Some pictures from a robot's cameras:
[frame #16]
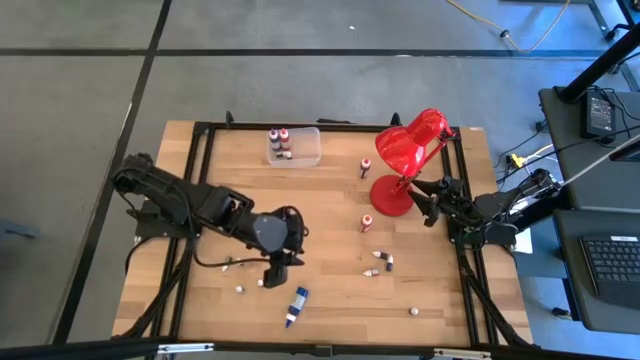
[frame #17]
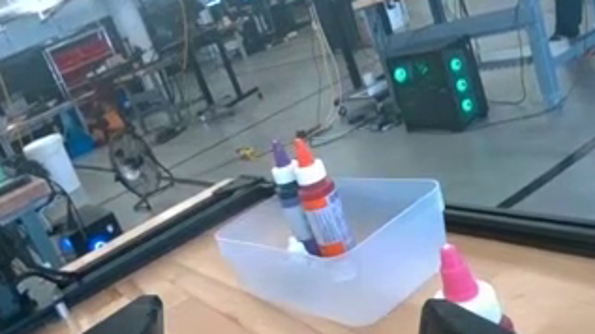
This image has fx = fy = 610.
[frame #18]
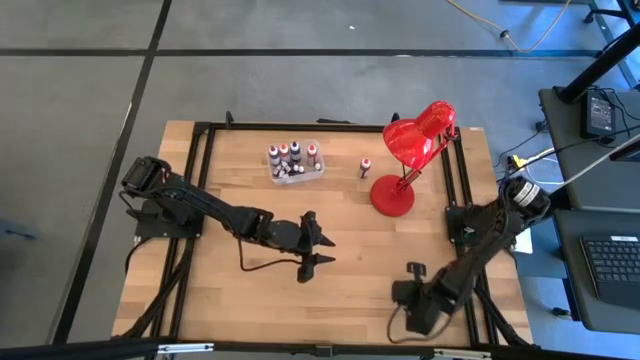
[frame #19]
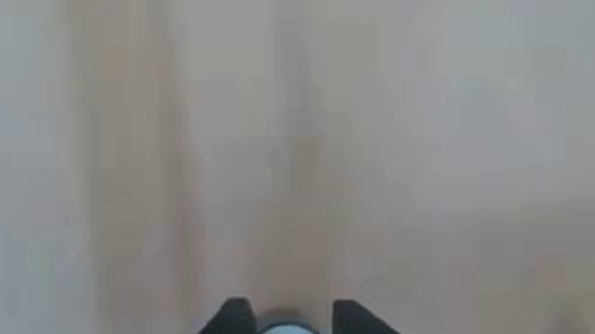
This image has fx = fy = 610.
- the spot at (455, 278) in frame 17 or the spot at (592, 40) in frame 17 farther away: The spot at (592, 40) in frame 17.
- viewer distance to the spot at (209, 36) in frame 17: 16 ft.
